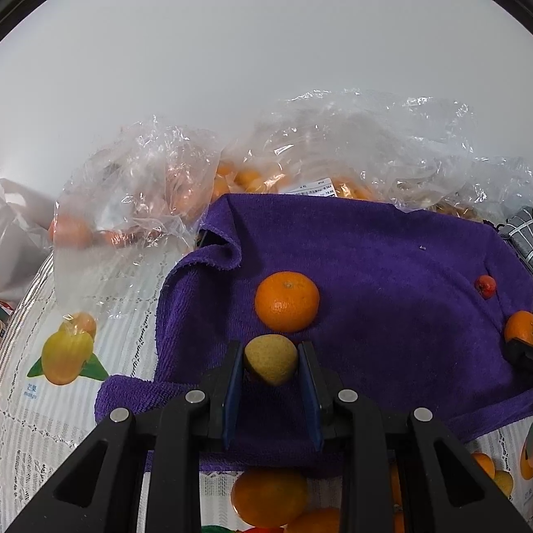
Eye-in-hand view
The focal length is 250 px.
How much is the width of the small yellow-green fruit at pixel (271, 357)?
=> ~0.024 m
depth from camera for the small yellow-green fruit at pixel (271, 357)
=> ~0.106 m
